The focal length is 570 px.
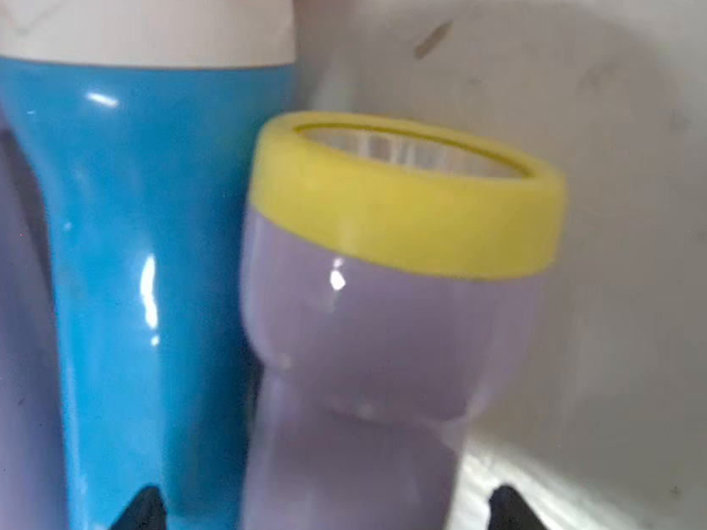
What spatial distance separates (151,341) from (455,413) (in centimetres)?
4.9

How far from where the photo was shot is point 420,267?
0.068 meters

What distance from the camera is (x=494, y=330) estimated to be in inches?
2.87

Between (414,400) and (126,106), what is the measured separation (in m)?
0.053

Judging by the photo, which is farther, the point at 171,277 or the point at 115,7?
the point at 171,277

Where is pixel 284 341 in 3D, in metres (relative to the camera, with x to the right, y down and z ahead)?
(-0.009, 0.009, 0.078)

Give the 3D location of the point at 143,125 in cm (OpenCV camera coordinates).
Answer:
(-2.9, -1.8, 7.6)

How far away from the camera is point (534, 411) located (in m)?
0.113

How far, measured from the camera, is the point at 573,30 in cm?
9.4

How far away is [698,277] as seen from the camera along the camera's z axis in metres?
0.099

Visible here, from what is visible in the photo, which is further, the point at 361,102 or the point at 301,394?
the point at 361,102

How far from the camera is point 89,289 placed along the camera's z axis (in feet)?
0.303

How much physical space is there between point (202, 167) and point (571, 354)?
7.3 cm

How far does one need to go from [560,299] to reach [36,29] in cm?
9.3

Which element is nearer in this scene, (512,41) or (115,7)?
(115,7)

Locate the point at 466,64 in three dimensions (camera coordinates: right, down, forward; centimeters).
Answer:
(2.0, -3.4, 10.0)

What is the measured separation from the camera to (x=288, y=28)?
8.5 cm

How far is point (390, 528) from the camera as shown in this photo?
0.089 m

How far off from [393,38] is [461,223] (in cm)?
5.0

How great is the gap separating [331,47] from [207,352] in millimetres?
57

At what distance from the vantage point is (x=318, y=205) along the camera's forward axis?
0.229ft
